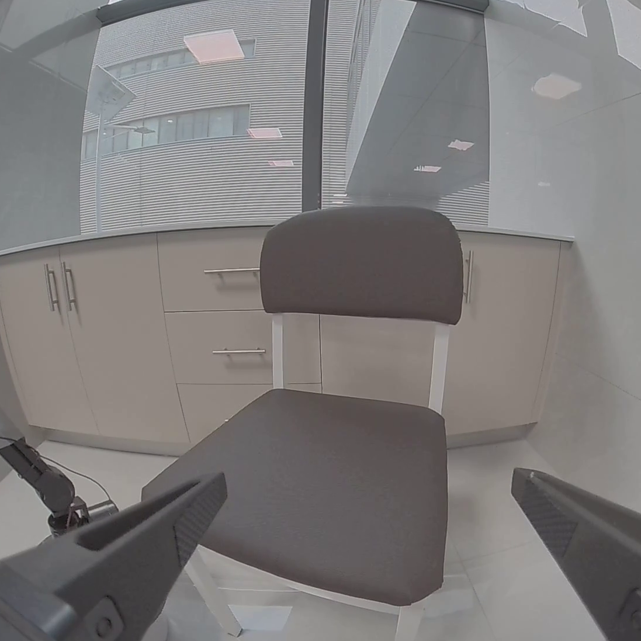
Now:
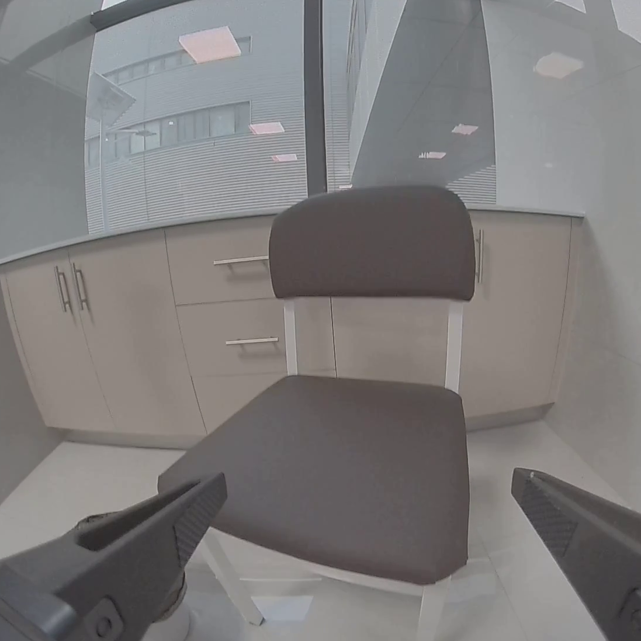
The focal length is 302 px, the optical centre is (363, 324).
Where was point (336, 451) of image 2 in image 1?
[319, 470]
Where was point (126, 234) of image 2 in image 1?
[118, 237]
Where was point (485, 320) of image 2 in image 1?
[471, 340]
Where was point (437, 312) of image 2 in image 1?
[424, 332]
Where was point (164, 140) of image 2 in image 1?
[162, 138]
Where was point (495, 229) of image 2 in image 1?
[485, 250]
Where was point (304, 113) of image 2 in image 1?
[302, 124]
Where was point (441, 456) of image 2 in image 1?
[421, 478]
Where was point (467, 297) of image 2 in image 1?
[454, 321]
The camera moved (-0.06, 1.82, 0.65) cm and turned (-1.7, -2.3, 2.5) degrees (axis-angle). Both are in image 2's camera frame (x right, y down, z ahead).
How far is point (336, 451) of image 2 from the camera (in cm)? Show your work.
Same point in image 1: (319, 470)
Lens distortion: too large to triangulate
Depth by eye ≈ 36.9 cm
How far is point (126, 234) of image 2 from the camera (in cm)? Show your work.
Same point in image 1: (118, 237)
Lens distortion: too large to triangulate
Depth by eye ≈ 70.2 cm
